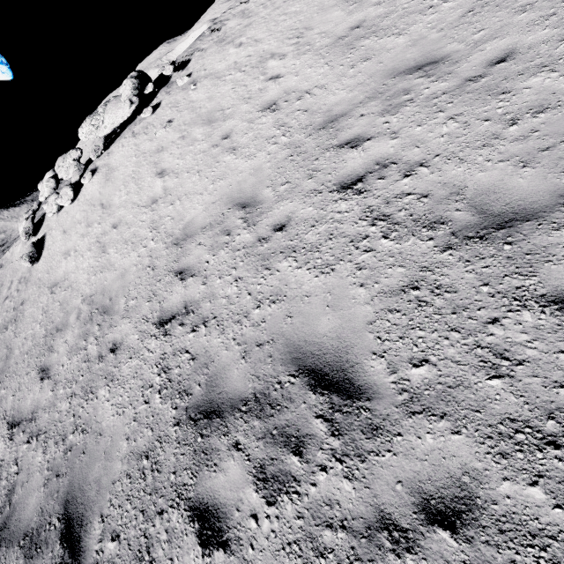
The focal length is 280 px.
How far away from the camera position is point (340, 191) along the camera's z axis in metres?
4.62

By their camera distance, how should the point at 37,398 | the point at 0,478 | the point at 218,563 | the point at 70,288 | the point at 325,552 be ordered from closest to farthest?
1. the point at 325,552
2. the point at 218,563
3. the point at 0,478
4. the point at 37,398
5. the point at 70,288

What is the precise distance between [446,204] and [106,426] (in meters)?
6.12

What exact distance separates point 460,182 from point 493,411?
8.82 ft

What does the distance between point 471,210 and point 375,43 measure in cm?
539

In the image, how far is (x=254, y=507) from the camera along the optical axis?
278cm

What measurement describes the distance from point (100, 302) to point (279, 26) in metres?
9.68

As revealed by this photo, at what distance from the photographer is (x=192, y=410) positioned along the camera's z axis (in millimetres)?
3906

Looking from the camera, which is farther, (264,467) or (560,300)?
(264,467)

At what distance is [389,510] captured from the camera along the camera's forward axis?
7.34ft

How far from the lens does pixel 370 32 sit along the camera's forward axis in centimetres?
654

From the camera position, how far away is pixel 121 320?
609 centimetres

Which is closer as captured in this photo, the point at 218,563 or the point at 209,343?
the point at 218,563

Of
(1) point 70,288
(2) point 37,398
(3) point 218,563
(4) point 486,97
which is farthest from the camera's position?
(1) point 70,288

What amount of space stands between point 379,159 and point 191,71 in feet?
32.2

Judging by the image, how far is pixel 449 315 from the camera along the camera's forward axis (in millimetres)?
2791

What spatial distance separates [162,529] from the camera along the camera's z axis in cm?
315

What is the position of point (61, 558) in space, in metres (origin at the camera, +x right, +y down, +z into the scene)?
(-2.86, 3.58, 3.66)

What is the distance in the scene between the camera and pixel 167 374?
459 cm

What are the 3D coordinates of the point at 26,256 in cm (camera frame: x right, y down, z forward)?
(-899, -92, 994)

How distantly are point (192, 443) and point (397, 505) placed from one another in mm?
2485

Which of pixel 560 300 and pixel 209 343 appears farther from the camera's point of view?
pixel 209 343

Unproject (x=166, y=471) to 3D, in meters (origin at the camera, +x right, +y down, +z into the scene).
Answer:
(-1.45, 2.39, 3.55)
